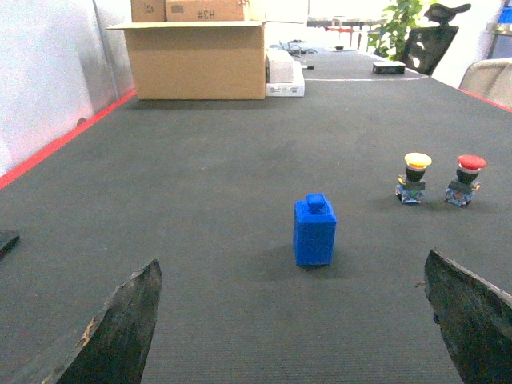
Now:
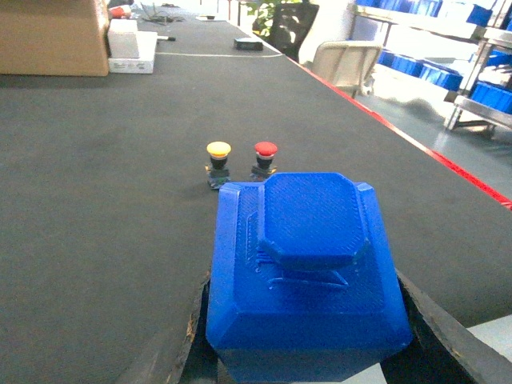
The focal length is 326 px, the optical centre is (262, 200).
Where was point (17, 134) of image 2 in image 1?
[206, 144]
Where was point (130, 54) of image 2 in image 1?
[284, 79]
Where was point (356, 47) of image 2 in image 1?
out of view
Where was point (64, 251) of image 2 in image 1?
[275, 247]
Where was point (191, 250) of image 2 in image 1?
[401, 261]
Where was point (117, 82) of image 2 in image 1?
[274, 103]
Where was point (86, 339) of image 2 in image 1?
[320, 335]
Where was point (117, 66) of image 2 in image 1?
[273, 90]
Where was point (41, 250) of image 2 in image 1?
[254, 243]
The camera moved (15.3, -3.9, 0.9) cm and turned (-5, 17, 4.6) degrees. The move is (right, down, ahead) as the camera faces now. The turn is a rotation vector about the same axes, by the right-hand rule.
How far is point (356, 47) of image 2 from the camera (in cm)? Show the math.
Same point in image 1: out of view, so can't triangulate
Depth ≈ 169.3 cm
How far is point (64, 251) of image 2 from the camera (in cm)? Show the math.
Same point in image 1: (275, 247)
Lens distortion: small
With the camera's turn undone = (275, 247) rotated by (5, -17, -4.6) degrees = (179, 222)
Shift in x = 179 - 64 = 115 px
Pixels from centre = 179 - 262 = -83 px
Depth = (focal length × move right - pixels from centre × move ahead) / shift = (326 × 15.3 - (-83) × 0.9) / 115 = (4987.8 - (-74.7)) / 115 = 5062.5 / 115 = 44.0 cm
